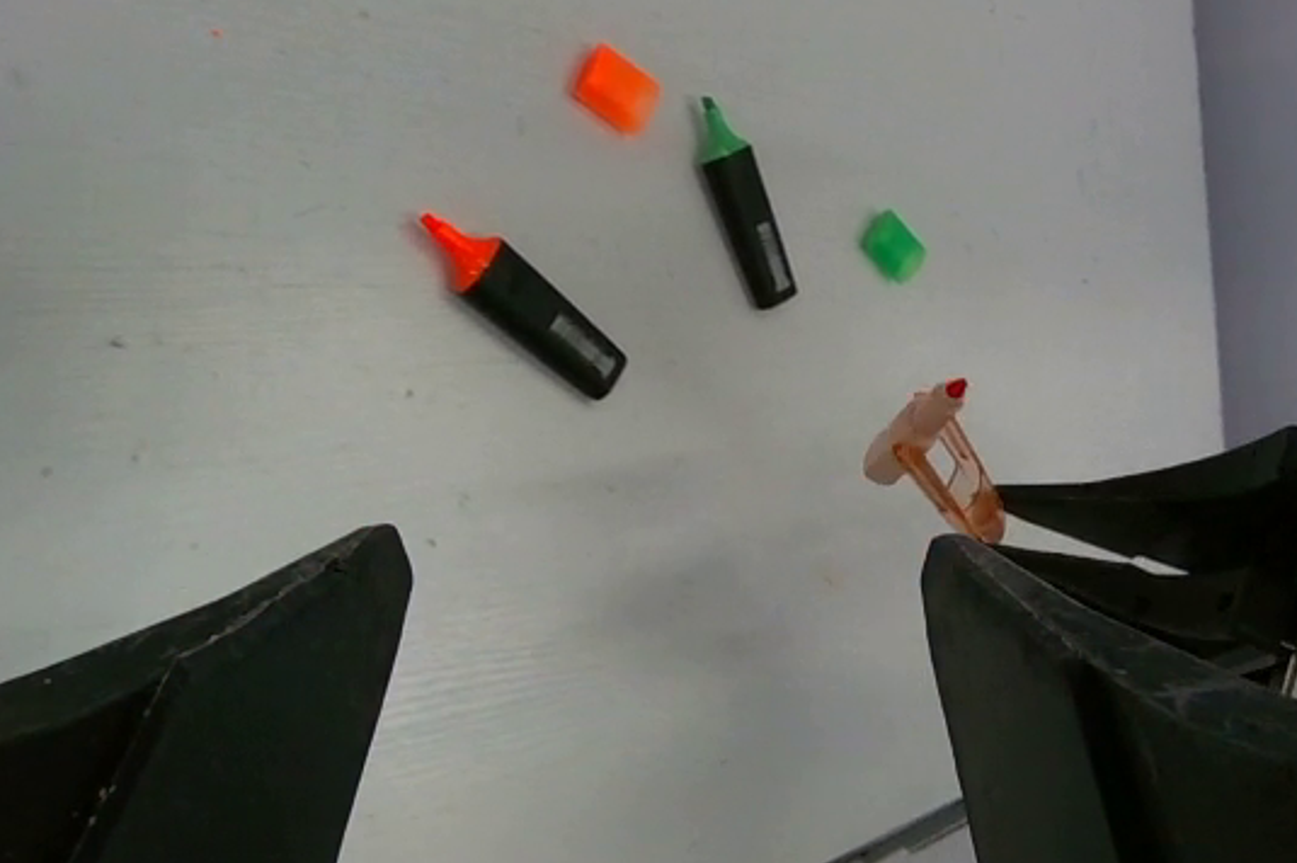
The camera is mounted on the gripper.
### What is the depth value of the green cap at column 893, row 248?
Its depth is about 50.0 centimetres.

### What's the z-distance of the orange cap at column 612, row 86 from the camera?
About 39.5 centimetres.

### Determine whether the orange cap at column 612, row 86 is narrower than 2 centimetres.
no

